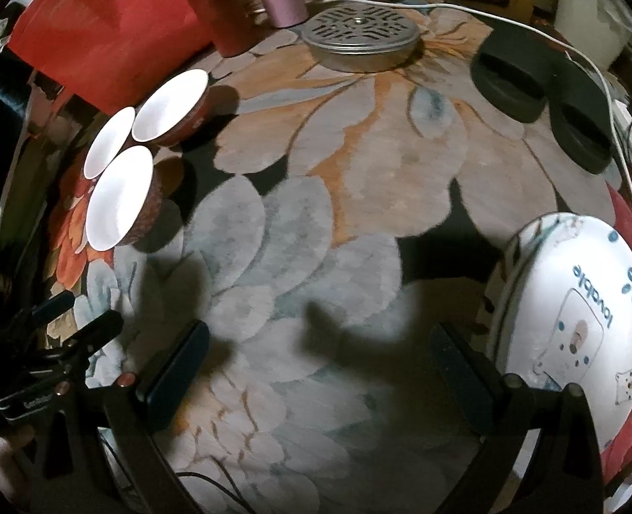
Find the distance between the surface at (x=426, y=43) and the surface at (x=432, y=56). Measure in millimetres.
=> 34 millimeters
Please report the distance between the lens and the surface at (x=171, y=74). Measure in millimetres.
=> 319 millimeters
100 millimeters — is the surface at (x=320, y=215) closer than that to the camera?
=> no
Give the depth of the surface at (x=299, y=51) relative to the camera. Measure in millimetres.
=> 263 millimeters
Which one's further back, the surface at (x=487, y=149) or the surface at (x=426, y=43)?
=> the surface at (x=426, y=43)
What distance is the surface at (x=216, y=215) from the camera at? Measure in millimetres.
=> 225 millimeters
